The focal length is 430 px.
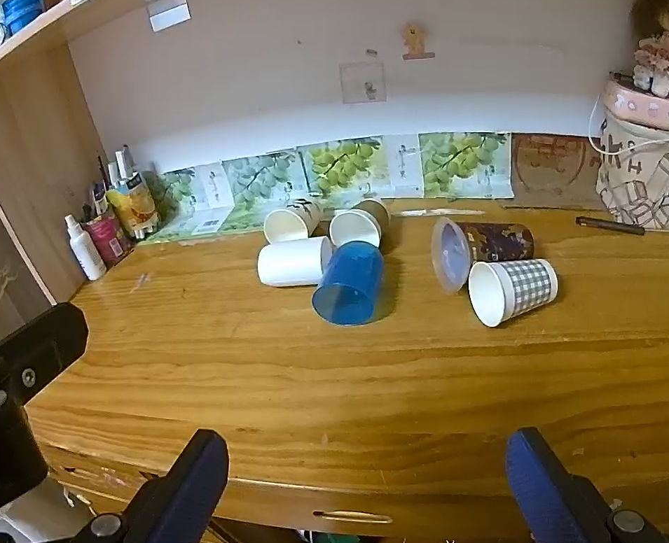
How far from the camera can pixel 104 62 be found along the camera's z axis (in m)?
0.695

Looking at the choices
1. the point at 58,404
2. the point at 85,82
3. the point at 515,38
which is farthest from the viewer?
the point at 85,82

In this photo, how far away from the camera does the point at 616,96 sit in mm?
498

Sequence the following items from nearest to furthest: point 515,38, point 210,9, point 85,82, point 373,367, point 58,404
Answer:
point 373,367
point 58,404
point 515,38
point 210,9
point 85,82

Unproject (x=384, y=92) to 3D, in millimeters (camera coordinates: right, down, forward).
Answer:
(77, -299, 669)

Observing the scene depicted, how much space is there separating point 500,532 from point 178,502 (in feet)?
1.393

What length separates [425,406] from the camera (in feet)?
1.306

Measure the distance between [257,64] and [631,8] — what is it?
62.8cm

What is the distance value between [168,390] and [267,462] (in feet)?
0.580

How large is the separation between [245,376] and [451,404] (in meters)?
0.232

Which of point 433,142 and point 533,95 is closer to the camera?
point 533,95

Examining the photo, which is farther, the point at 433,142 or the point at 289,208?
the point at 433,142

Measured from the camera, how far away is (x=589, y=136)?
627 millimetres

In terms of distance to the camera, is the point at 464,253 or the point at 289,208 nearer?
the point at 464,253

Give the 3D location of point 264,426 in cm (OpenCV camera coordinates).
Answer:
(-7.3, 15.6, 41.6)

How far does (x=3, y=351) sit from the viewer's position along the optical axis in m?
0.090

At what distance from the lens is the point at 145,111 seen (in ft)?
2.473

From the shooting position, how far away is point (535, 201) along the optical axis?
663 millimetres

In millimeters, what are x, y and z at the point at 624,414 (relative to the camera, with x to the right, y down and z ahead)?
(280, 133, 333)

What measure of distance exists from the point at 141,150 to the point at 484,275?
2.340 feet

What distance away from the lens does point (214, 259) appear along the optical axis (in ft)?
2.307

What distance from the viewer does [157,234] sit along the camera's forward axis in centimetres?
83.9

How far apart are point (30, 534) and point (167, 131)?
0.889 metres
